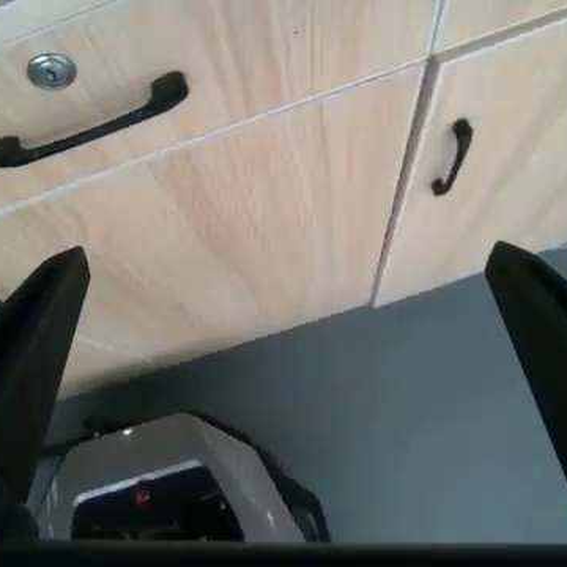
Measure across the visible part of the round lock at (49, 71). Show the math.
True size ≈ 2.4 cm
Edges: (27, 71), (76, 71)
Size in pixels = 76 − 27 = 49 px
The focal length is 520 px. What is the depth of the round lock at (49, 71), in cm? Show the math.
Distance = focal length × true size / size in pixels = 520 × 2.4 / 49 = 25.5 cm
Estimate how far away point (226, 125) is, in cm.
35.8
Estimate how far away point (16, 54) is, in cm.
25.1
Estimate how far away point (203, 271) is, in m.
0.625
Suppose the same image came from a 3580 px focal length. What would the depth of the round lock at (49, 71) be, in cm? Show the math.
Distance = focal length × true size / size in pixels = 3580 × 2.4 / 49 = 175.3 cm
